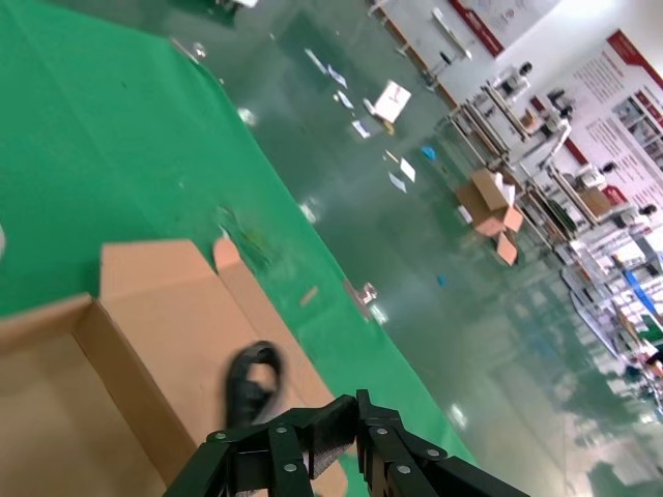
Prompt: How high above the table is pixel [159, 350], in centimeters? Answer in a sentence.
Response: Its height is 4cm.

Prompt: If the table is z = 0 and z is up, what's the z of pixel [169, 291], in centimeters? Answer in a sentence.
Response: Its height is 2cm.

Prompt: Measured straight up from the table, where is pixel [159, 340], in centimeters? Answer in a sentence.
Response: It's 3cm up.

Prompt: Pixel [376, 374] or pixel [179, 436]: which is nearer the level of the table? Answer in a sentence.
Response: It's pixel [376, 374].

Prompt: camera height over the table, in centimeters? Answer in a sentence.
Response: It's 35cm up.

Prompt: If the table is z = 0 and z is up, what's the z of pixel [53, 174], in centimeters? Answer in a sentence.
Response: It's 0cm up.

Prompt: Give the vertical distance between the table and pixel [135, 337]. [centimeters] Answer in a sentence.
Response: Its height is 4cm.

